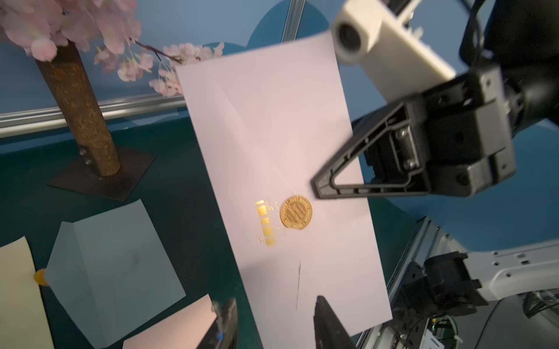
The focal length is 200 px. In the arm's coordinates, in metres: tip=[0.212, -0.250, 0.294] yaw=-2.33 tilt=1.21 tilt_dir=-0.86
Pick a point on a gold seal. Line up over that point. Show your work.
Gold seal: pixel (296, 212)
Where the gripper would land: (253, 324)
Error right in the picture ≈ 0.015 m
Error up in the picture ≈ 0.053 m
Picture right, in the arm's axes = (cos(yaw), sin(yaw)) = (cos(-2.33), sin(-2.33)) = (-0.688, -0.725)
Picture up, in the arm's axes = (-sin(yaw), cos(yaw)) = (0.725, -0.688)
Move = error right × picture right + error up × picture up = 0.015 × (-0.688, -0.725) + 0.053 × (0.725, -0.688) = (0.028, -0.047) m
Target = tip + move = (0.212, -0.250) + (0.028, -0.047) = (0.240, -0.297) m
Distance to move = √(0.028² + (-0.047)²) = 0.055 m
Already lined up (within 0.02 m)? 0.055 ≥ 0.02, so no
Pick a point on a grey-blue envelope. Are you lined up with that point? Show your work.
Grey-blue envelope: pixel (115, 272)
Where the gripper would land: (253, 324)
Error right in the picture ≈ -0.198 m
Error up in the picture ≈ 0.094 m
Picture right, in the arm's axes = (cos(yaw), sin(yaw)) = (cos(-2.33), sin(-2.33)) = (-0.688, -0.725)
Picture up, in the arm's axes = (-sin(yaw), cos(yaw)) = (0.725, -0.688)
Move = error right × picture right + error up × picture up = -0.198 × (-0.688, -0.725) + 0.094 × (0.725, -0.688) = (0.204, 0.079) m
Target = tip + move = (0.212, -0.250) + (0.204, 0.079) = (0.416, -0.171) m
Distance to move = √(0.204² + 0.079²) = 0.219 m
Lined up (within 0.02 m)? 0.219 ≥ 0.02, so no
